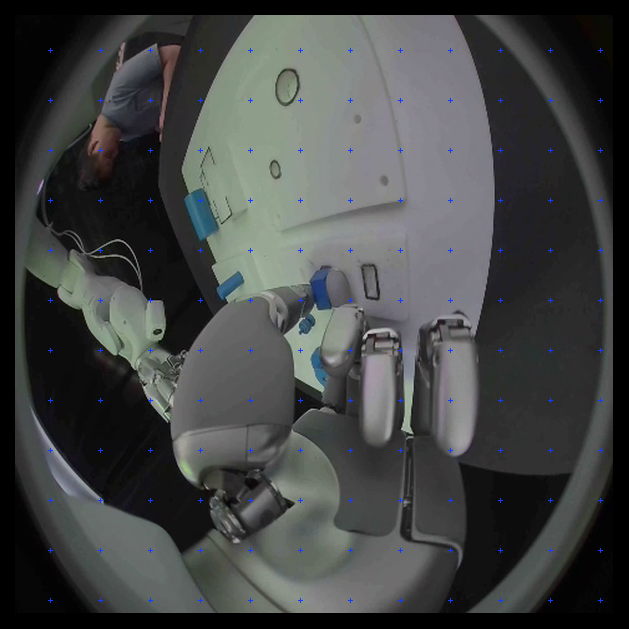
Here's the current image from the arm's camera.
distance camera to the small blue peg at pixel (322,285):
12.3 cm
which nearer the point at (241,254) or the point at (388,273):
the point at (388,273)
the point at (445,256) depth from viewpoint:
8.4 cm
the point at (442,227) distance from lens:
7.7 cm
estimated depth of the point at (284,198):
12.4 cm
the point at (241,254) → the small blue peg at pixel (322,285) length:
14.1 cm
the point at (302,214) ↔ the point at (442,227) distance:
9.8 cm
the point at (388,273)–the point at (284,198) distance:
9.2 cm
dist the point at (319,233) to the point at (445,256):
9.2 cm
